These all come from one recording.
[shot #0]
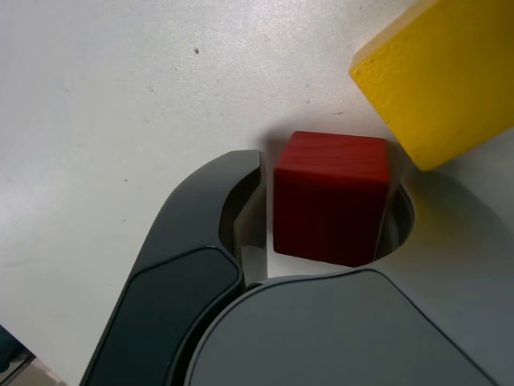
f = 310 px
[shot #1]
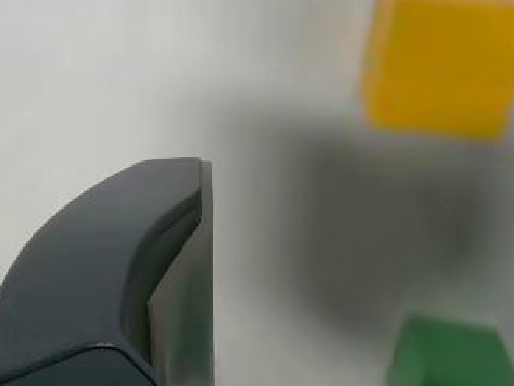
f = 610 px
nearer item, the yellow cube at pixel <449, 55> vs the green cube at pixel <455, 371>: The yellow cube.
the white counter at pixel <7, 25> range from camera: 9.0in.
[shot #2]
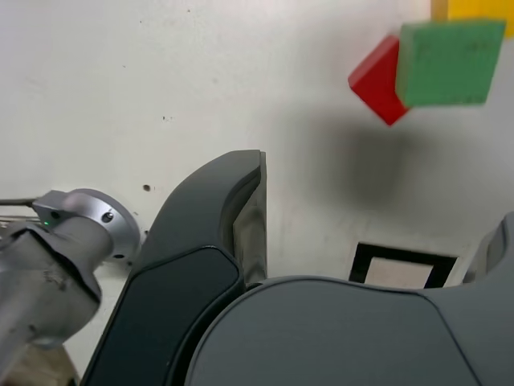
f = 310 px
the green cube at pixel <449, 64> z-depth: 6.7in.
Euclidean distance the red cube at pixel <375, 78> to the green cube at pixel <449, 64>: 1.9in.
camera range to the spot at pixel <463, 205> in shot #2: 11.1in.
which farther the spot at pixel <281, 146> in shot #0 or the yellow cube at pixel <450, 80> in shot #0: The spot at pixel <281, 146> in shot #0.
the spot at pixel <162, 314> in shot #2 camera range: 2.5in.
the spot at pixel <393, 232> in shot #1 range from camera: 10.2in.
